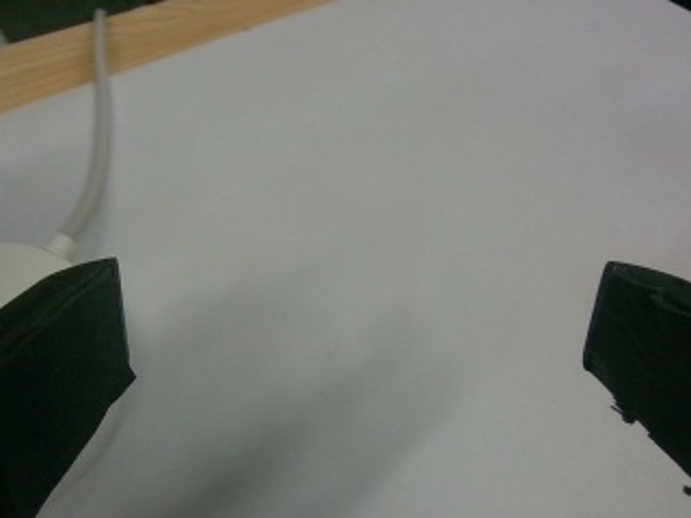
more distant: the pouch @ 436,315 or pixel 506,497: not in frame
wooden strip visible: yes
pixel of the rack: not found
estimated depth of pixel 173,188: 26 cm
